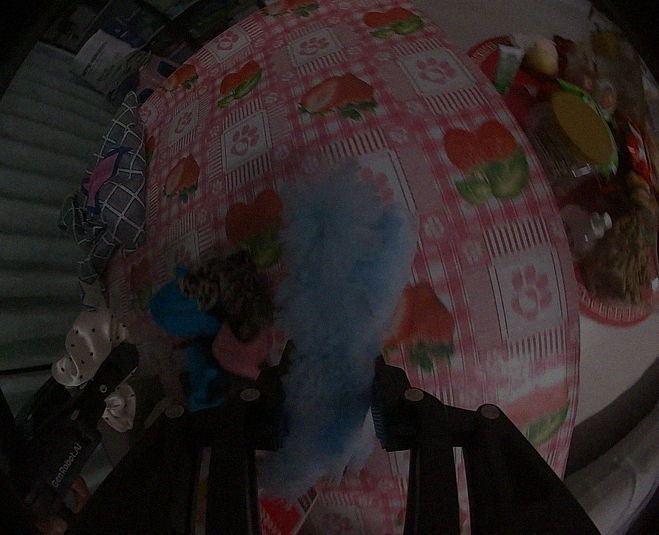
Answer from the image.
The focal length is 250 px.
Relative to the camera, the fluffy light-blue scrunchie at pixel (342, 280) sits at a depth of 0.09 m.
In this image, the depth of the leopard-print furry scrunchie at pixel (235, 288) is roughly 0.20 m.
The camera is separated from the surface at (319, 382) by 0.09 m.
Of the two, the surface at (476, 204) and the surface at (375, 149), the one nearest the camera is the surface at (476, 204).
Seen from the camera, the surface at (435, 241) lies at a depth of 0.20 m.
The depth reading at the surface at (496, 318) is 0.17 m.
